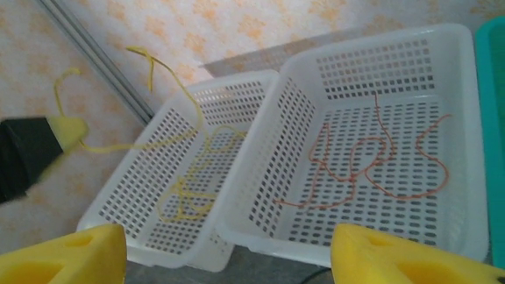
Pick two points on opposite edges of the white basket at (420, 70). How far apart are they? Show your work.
Actual size ≈ 26.2 cm
Edge pixels: (241, 150), (481, 141)
Apparent size = √((481 − 241)² + (150 − 141)²) = 240 px
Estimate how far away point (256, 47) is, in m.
0.659
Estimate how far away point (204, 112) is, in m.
0.710
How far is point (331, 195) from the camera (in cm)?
46.5
